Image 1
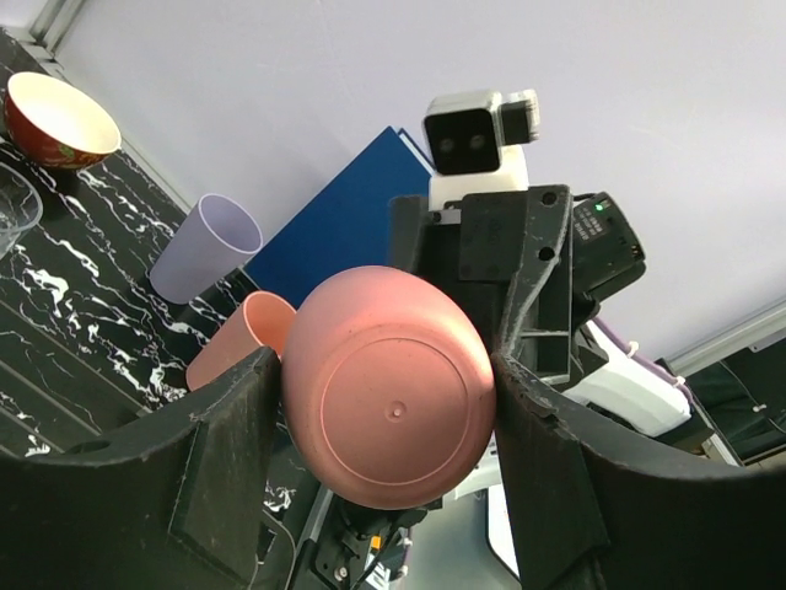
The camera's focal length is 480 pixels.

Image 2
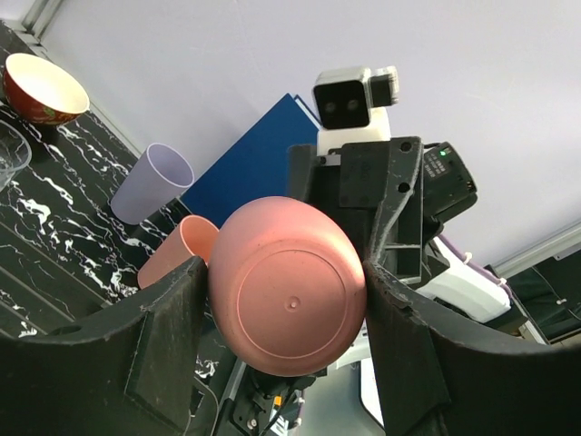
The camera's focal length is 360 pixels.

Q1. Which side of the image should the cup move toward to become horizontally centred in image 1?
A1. right

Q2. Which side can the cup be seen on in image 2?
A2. left

